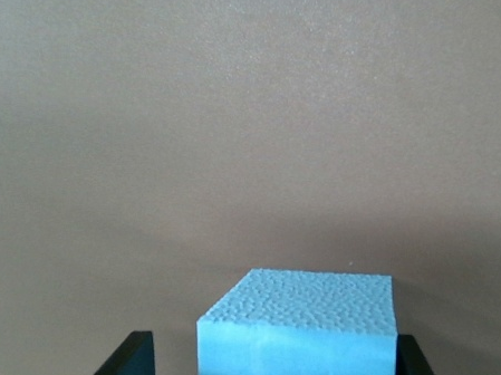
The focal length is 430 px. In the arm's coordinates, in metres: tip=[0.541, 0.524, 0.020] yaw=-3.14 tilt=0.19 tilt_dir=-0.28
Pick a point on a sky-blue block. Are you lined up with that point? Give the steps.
Sky-blue block: pixel (298, 345)
Where the gripper would land: (276, 345)
Offset right in the image ≈ 0.015 m
Offset up in the image ≈ 0.017 m
Image right, in the arm's axes = (cos(yaw), sin(yaw)) = (cos(-3.14), sin(-3.14)) = (-1.000, -0.002)
Image up, in the arm's axes = (-sin(yaw), cos(yaw)) = (0.002, -1.000)
Move = offset right * image right + offset up * image up = 0.015 * (-1.000, -0.002) + 0.017 * (0.002, -1.000) = (-0.015, -0.017) m
Target = tip + move = (0.541, 0.524) + (-0.015, -0.017) = (0.526, 0.507) m
Distance to move = sqrt((-0.015)^2 + (-0.017)^2) = 0.023 m
Lined up (within 0.02 m)? 0.023 >= 0.02, so no
